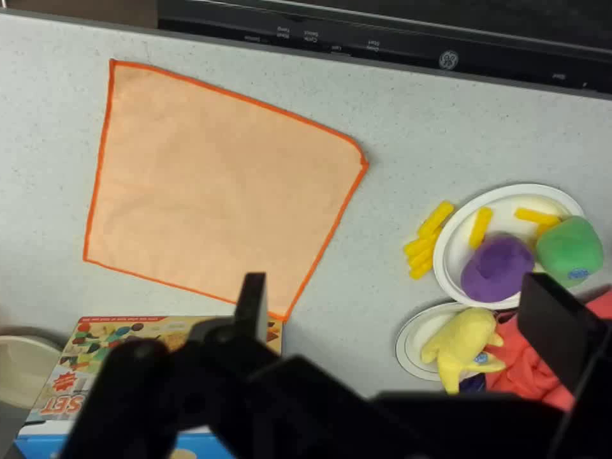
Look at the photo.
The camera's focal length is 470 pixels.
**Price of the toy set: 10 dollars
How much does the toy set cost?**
10 dollars

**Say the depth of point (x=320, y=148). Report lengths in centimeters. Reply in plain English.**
That's 50.6 cm.

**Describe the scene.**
A light speckled surface seen from above holds a flat cloth, a colourful box and two white plates with toys and yellow sticks on or beside them. A black panel runs along the top, and dark gripper parts show at the bottom. Some red fabric lies at the right.

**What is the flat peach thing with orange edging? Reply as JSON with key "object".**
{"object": "cloth"}

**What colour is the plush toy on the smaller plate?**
Yellow

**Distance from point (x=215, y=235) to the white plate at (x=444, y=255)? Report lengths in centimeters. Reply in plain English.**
Approximately 27.6 cm.

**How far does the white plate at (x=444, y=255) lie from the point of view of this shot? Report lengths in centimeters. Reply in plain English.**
I'd say 56.2 cm.

